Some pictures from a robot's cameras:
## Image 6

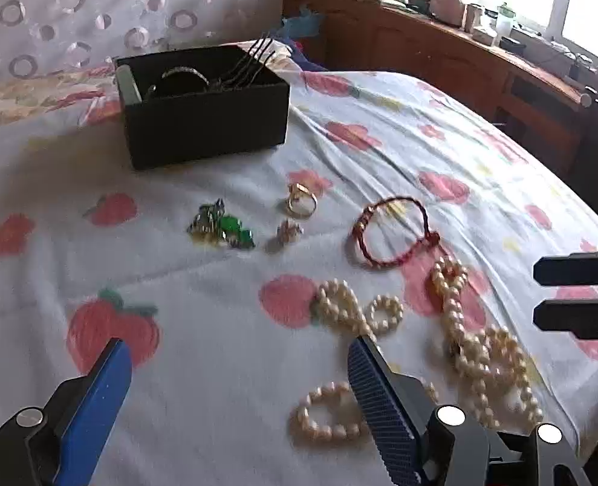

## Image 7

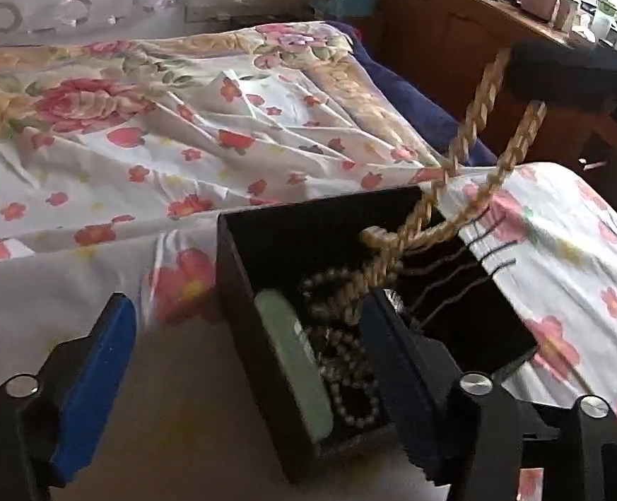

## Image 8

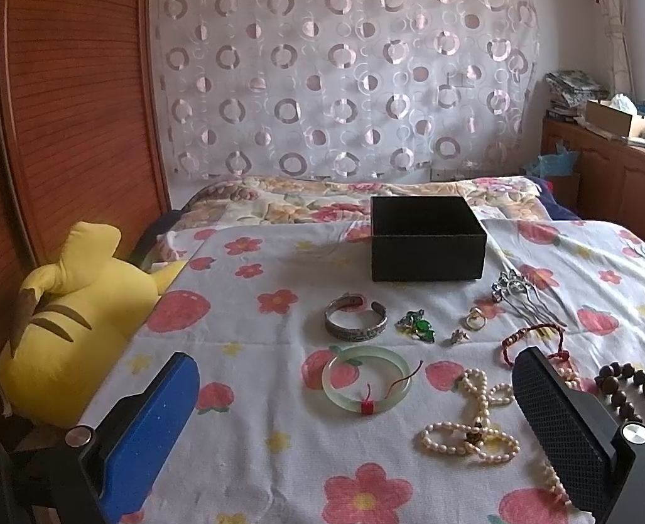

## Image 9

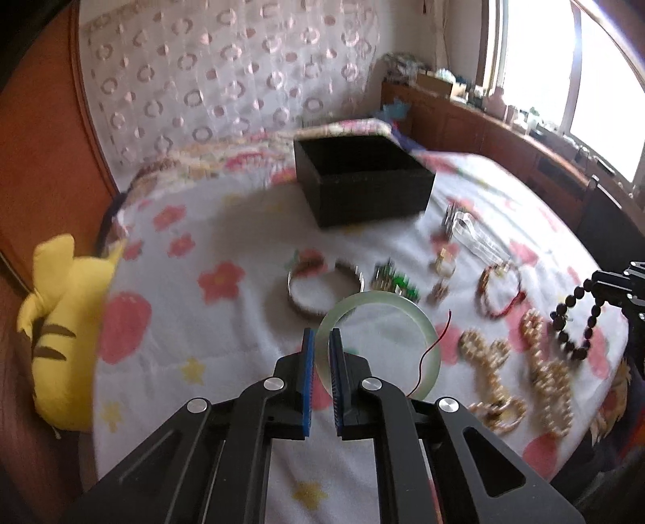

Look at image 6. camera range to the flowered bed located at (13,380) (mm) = 131
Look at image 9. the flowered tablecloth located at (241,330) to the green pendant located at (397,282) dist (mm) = 132
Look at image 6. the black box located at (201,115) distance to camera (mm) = 252
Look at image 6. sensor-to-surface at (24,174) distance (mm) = 243
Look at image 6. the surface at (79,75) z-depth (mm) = 1070
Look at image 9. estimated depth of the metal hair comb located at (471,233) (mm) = 249
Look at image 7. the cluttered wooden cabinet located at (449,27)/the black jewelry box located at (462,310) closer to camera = black jewelry box
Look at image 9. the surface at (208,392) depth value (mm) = 144
